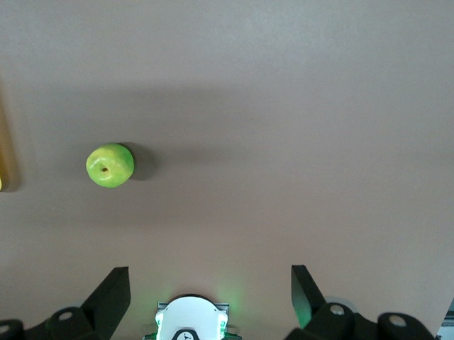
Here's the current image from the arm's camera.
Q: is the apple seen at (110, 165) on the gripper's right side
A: no
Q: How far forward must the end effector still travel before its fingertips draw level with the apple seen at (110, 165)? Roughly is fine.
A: approximately 33 centimeters
